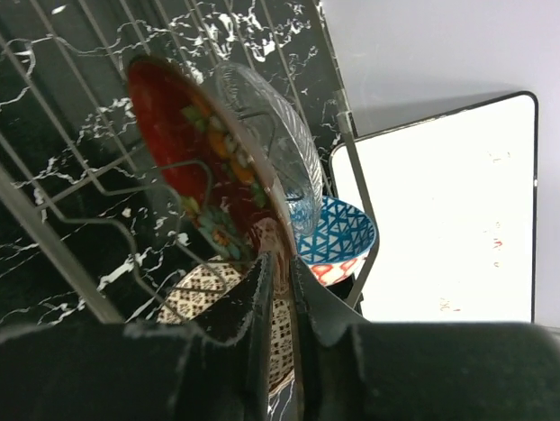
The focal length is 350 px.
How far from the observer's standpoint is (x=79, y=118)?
0.800 ft

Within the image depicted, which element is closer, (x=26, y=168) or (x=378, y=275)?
(x=26, y=168)

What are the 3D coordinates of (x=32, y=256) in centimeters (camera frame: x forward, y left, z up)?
(21.7, 15.3, -2.8)

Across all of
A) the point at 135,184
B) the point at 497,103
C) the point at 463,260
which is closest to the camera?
the point at 135,184

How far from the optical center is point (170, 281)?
29.5 centimetres

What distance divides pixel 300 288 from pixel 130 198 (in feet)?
0.684

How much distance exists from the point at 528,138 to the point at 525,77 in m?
0.080

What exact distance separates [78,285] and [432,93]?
0.519 meters

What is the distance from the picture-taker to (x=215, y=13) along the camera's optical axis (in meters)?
0.355

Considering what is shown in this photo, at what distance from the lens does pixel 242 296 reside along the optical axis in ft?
0.314

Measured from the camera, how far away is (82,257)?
0.787 ft

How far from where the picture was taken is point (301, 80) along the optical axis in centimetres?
48.0

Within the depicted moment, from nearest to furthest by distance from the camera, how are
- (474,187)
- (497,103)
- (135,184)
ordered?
(135,184), (497,103), (474,187)

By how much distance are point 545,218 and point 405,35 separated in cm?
35.2

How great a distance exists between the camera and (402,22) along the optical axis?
1.640 ft

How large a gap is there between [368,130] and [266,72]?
25.7 centimetres

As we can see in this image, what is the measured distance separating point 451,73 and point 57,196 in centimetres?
51.2

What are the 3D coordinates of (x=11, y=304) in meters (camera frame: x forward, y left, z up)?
(0.206, 0.158, -0.055)

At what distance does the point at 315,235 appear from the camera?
0.347 meters

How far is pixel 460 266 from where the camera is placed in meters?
0.537

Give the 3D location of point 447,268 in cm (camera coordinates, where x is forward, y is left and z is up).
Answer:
(53.4, -25.7, -8.8)

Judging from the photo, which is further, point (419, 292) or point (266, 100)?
point (419, 292)

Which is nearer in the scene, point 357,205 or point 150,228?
point 150,228
